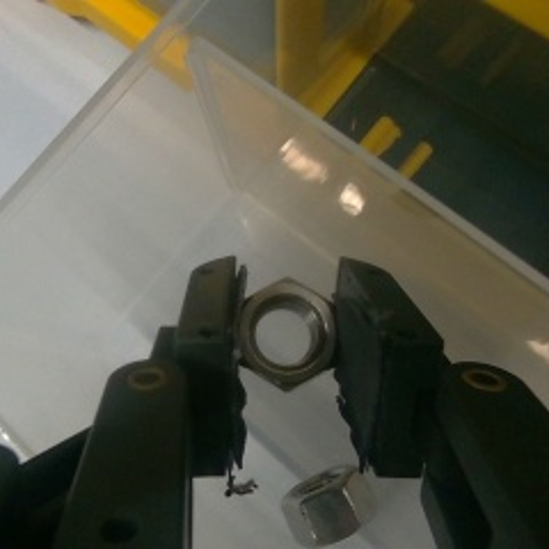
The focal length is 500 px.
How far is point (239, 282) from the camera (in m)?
0.097
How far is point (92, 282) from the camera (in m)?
0.165
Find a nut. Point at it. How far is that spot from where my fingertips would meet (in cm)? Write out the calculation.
Where the fingertips would meet: pixel (276, 303), depth ≈ 11.2 cm
Nut: pixel (282, 296), depth ≈ 8.9 cm
Forward = object depth - fingertip depth = 8.9 - 11.2 = -2.3 cm
Right of the fingertips ≈ -0.1 cm
Down from the fingertips ≈ -0.3 cm
Total distance = √(forward² + right² + down²) = √((-2.3)² + (-0.1)² + (-0.3)²) = 2.3 cm
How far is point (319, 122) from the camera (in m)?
0.083
